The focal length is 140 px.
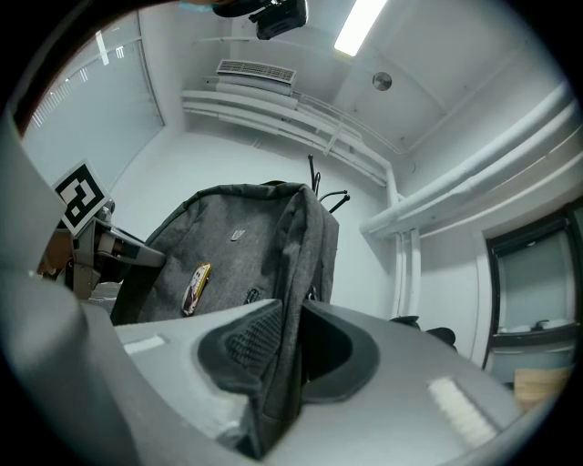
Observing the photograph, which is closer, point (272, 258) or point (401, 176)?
point (272, 258)

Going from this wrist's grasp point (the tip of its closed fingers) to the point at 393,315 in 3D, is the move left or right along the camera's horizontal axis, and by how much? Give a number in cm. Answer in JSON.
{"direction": "right", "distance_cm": 99.6}

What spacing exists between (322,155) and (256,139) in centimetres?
93.3

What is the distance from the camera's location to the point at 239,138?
1536 millimetres

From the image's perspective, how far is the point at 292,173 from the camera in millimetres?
1570

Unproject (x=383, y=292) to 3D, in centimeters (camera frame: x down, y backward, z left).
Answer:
(74.7, -141.0, -110.8)

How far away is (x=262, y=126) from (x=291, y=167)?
60.9cm

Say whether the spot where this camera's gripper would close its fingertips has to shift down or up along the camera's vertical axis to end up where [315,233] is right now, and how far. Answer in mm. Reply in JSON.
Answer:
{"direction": "up", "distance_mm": 51}

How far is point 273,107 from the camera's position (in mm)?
1165

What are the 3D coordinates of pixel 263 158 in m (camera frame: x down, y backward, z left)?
(-0.873, -1.527, 0.347)

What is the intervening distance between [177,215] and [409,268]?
1722 mm

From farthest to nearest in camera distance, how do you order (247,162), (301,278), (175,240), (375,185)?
(375,185) > (247,162) > (175,240) > (301,278)

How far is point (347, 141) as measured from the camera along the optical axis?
133.3 centimetres

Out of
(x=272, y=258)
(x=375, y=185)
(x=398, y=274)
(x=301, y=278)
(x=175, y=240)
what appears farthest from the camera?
(x=375, y=185)

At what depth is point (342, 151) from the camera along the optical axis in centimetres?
145.5

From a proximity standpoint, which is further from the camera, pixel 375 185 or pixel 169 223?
pixel 375 185

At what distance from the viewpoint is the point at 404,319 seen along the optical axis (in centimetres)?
52.3

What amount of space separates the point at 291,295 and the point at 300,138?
1755mm

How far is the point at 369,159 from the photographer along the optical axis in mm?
1507

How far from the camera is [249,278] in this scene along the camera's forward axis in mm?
142

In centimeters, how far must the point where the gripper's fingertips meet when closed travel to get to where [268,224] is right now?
9.5

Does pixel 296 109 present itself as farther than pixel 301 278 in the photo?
Yes

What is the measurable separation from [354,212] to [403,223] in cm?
59.4

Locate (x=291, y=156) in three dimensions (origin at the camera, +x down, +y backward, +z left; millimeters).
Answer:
(-974, -1651, 20)

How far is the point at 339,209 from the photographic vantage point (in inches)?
62.38

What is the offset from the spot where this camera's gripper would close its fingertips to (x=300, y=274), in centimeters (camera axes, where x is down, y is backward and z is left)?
(-1.7, -0.6, -1.3)

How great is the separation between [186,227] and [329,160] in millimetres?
2032
